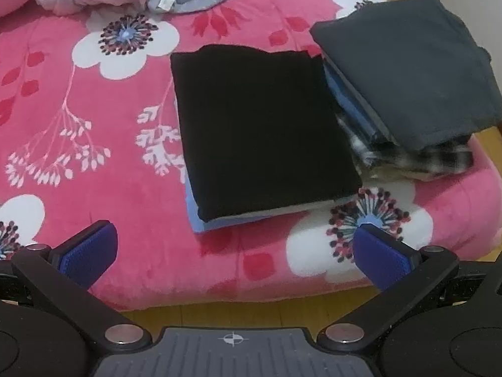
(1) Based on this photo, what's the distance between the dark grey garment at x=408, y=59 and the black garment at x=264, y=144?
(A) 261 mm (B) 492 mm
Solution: (A) 261 mm
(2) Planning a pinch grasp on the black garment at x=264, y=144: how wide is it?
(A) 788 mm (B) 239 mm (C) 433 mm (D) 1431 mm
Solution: (B) 239 mm
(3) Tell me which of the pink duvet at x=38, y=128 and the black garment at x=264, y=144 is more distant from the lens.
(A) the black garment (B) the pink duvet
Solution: (B) the pink duvet
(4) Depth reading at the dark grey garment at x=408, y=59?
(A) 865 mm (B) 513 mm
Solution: (B) 513 mm
